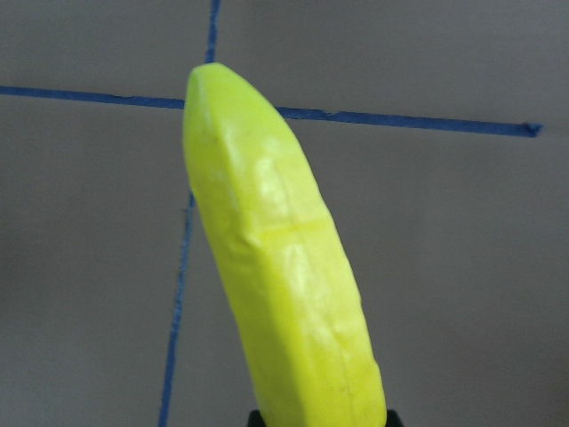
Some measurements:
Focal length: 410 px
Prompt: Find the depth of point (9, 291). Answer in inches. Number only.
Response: 19.0

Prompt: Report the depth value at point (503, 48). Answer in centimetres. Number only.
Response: 35.0

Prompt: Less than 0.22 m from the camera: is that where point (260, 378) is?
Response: Yep

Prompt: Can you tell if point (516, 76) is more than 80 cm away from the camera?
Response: Nope

